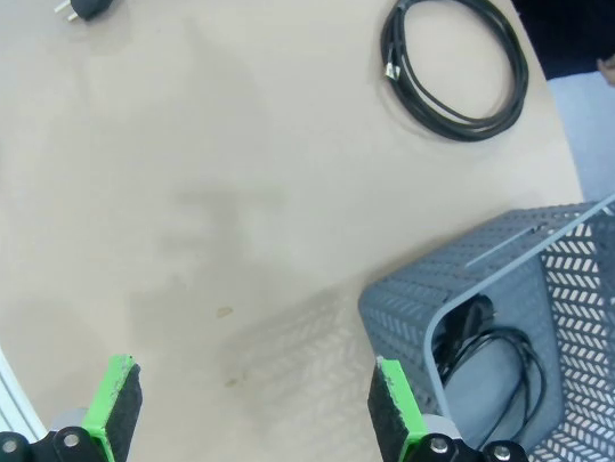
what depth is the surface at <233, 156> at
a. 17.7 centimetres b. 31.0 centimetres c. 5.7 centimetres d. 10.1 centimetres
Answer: b
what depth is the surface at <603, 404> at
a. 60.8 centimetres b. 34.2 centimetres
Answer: b
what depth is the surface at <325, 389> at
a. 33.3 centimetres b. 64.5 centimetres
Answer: a
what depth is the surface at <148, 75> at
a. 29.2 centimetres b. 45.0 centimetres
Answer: a
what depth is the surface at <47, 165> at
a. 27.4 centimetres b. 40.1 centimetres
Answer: a
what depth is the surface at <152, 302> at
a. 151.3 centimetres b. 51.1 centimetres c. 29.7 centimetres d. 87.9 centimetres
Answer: c
